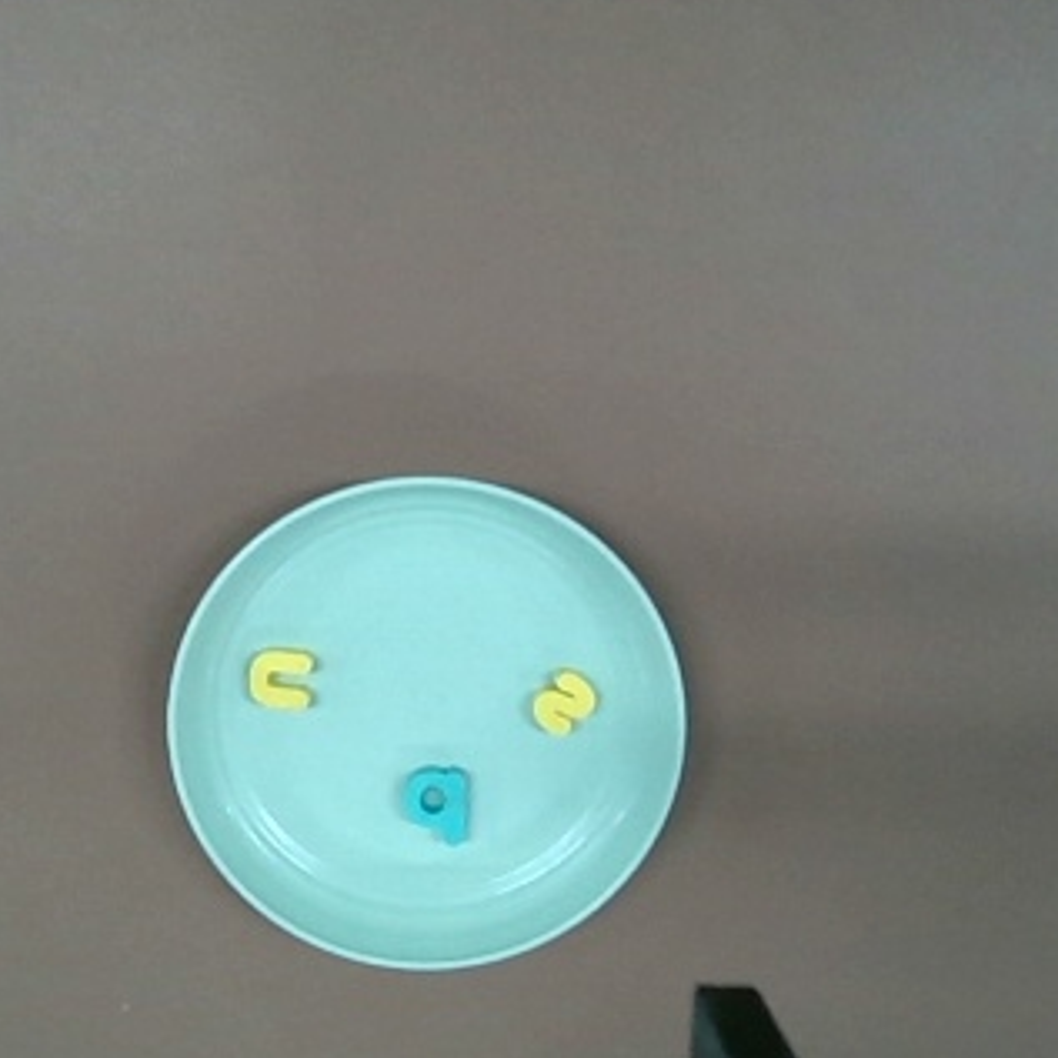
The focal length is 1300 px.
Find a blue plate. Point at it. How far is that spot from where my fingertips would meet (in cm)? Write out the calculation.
Where the fingertips would meet: at (323, 1012), depth ≈ 16.4 cm
Blue plate: at (425, 685), depth ≈ 51.4 cm
Ahead = object depth - fingertip depth = 51.4 - 16.4 = 35.0 cm
Right of the fingertips ≈ 1.7 cm
Down from the fingertips ≈ -0.3 cm
Straight-line distance = sqrt(ahead^2 + right^2 + down^2) = sqrt(35.0^2 + 1.7^2 + (-0.3)^2) = 35.0 cm
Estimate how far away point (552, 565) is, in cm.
50.1
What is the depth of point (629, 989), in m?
0.542
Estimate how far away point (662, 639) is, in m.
0.486
